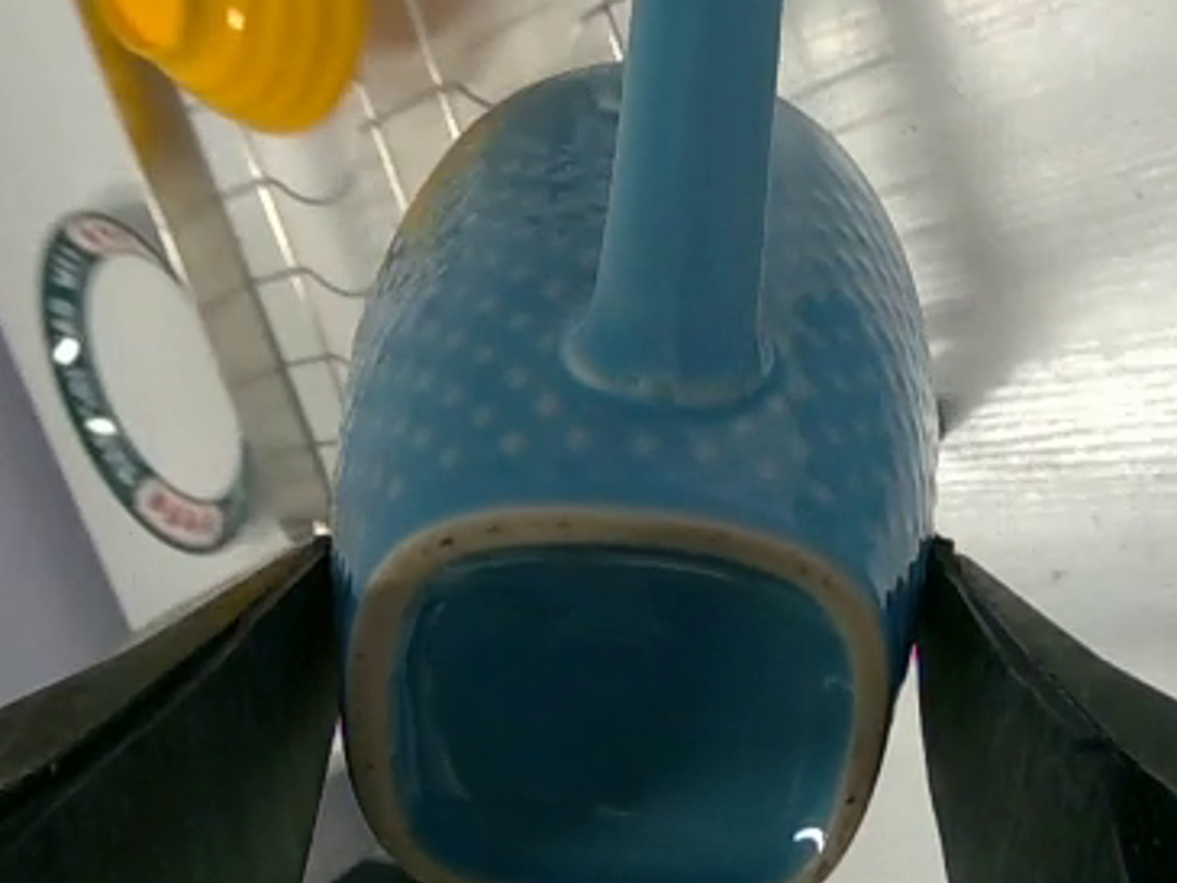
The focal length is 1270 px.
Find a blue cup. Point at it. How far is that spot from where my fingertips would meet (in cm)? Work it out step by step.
Where the fingertips would meet: at (627, 580), depth: about 14.9 cm
Blue cup: at (636, 494), depth: about 10.9 cm
Ahead = object depth - fingertip depth = 10.9 - 14.9 = -4.0 cm
Right of the fingertips: about 0.2 cm
Down from the fingertips: about -1.2 cm
Distance = sqrt(ahead^2 + right^2 + down^2) = sqrt((-4.0)^2 + 0.2^2 + (-1.2)^2) = 4.2 cm
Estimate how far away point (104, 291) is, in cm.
71.7
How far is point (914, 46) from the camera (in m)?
0.37
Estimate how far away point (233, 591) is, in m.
0.13
